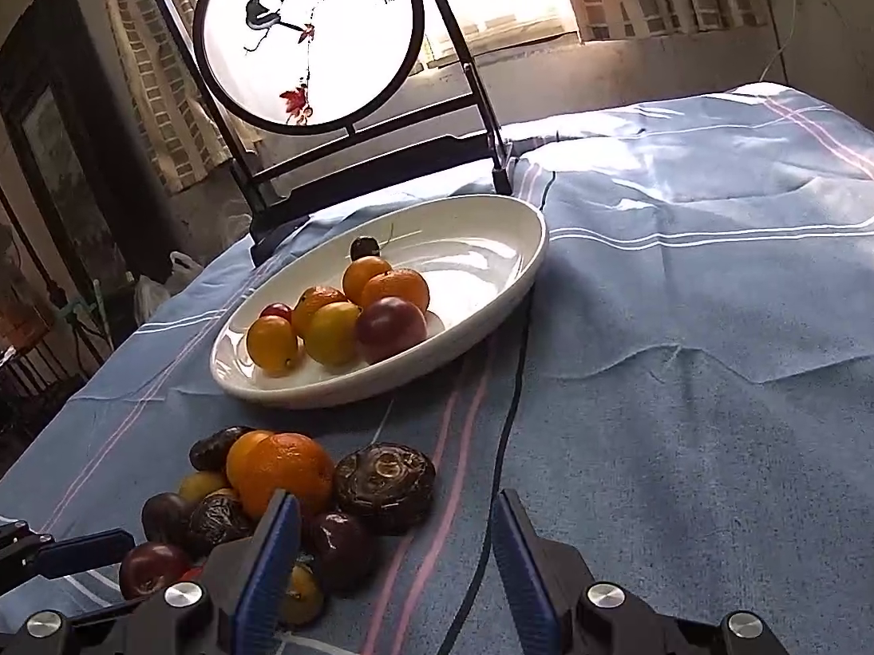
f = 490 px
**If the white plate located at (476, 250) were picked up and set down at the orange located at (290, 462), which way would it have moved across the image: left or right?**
Left.

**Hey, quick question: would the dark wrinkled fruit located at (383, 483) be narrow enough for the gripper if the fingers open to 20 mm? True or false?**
False.

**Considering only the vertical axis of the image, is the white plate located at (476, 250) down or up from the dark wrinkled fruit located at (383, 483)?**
Up.

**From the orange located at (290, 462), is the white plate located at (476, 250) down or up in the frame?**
Up.

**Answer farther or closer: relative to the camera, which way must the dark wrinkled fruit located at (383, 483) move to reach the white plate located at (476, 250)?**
Farther.

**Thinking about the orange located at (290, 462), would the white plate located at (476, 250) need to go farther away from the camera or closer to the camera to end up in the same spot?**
Closer.

